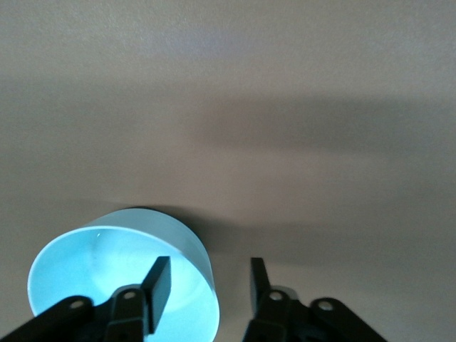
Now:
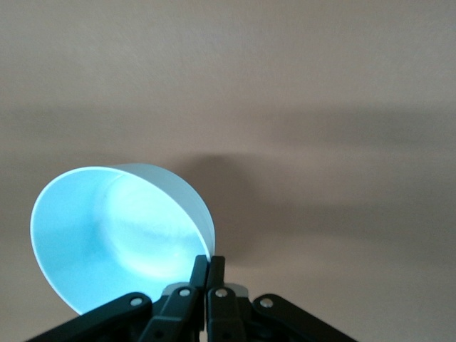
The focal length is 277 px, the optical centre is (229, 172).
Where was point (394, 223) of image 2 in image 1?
[397, 220]
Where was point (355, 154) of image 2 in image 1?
[353, 122]
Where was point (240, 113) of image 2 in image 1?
[191, 53]
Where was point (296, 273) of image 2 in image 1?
hidden
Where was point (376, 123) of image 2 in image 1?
[386, 77]
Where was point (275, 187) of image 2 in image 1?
[240, 166]
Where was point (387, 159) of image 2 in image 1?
[397, 131]
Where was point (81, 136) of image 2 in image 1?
out of view
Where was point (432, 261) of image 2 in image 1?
[440, 269]
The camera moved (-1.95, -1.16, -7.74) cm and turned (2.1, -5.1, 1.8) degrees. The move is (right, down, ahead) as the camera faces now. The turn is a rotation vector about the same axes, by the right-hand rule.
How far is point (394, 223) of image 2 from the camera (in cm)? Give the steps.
Match in image 1: (397, 220)
Lens distortion: small
Without the rotation = (397, 220) rotated by (-2.1, 5.1, -1.8) degrees = (436, 228)
Shift in x = 436 - 394 = 42 px
Pixels from centre = 436 - 229 = 207 px
Depth = (focal length * move right - pixels from centre * move ahead) / shift = (277 * (-1.95) - 207 * (-7.74)) / 42 = (-540.15 - (-1602.18)) / 42 = 1062.03 / 42 = 25.3 cm
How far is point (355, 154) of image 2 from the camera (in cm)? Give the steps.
Match in image 1: (353, 122)
Lens distortion: small
Without the rotation = (353, 122) rotated by (-2.1, 5.1, -1.8) degrees = (381, 126)
Shift in y = 126 - 154 = -28 px
Pixels from centre = 126 - 172 = -46 px
Depth = (focal length * move down - pixels from centre * move ahead) / shift = (277 * (-1.16) - (-46) * (-7.74)) / (-28) = (-321.32 - 356.04) / (-28) = -677.36 / (-28) = 24.2 cm
